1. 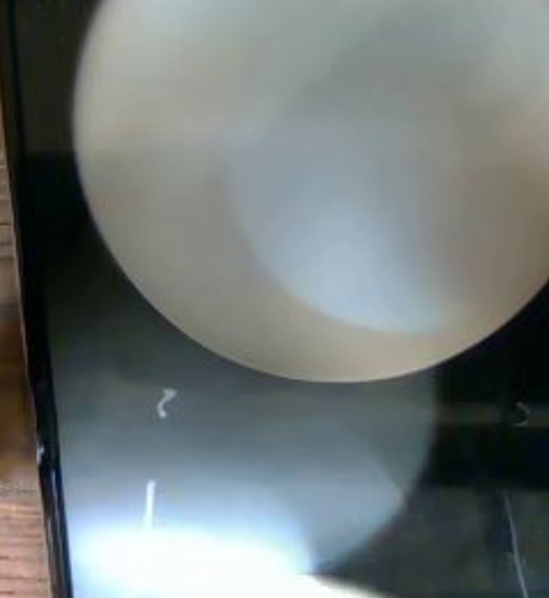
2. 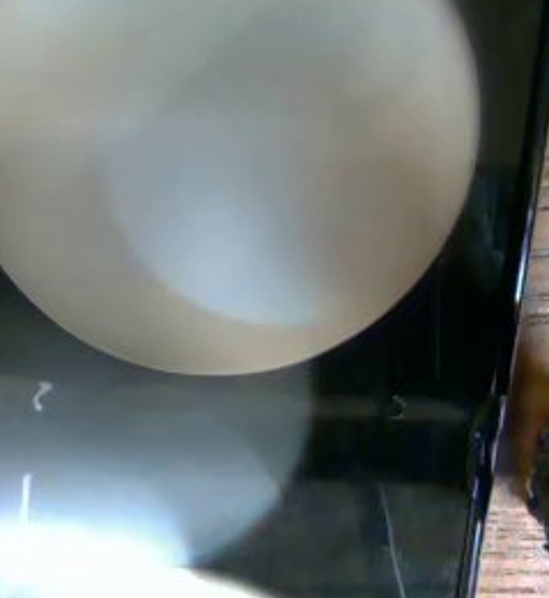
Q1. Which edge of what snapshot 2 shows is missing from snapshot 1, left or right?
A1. Right.

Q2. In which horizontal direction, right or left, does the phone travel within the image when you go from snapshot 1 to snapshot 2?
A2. Left.

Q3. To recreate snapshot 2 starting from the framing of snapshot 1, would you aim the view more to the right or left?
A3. Right.

